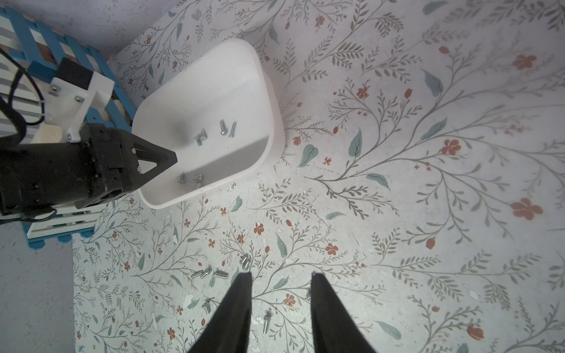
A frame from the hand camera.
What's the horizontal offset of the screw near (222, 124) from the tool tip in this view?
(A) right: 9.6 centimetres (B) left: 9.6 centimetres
(B)
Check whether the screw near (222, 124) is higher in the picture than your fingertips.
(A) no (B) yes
(B)
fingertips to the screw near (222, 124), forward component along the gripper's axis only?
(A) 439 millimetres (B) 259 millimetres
(B)
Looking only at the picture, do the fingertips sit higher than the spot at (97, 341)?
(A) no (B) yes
(B)
